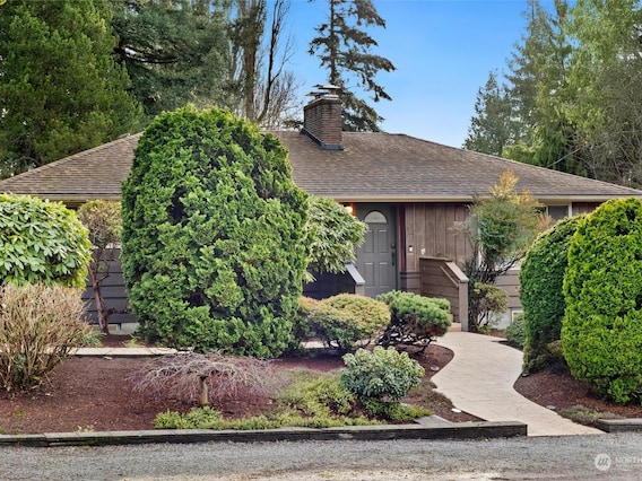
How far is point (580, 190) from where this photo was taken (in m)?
16.1

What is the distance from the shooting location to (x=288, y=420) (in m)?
6.39

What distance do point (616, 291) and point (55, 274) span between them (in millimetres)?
5832

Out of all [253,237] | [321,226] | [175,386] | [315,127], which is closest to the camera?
[175,386]

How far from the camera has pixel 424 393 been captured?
7963mm

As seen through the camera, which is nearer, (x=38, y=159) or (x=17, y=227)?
(x=17, y=227)

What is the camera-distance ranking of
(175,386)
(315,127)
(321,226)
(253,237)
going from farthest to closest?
(315,127)
(321,226)
(253,237)
(175,386)

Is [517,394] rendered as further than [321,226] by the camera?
No

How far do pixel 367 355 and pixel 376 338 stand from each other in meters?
2.64

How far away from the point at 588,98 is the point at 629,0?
361cm

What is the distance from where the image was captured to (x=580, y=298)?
25.0ft

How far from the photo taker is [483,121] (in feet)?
132

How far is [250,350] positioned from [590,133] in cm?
2210

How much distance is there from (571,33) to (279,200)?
24.4m

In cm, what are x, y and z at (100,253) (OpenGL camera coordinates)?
(-327, -19, -1068)

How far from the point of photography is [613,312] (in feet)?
24.1

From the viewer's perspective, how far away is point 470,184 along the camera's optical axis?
15.7 metres

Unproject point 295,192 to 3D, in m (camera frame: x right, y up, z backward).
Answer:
(-0.30, 0.56, -8.51)

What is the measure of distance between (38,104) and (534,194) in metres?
12.9

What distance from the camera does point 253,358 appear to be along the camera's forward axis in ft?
23.7

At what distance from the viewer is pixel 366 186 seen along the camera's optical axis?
1486 cm

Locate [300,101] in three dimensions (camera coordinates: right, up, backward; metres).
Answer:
(-0.74, 4.95, -25.69)
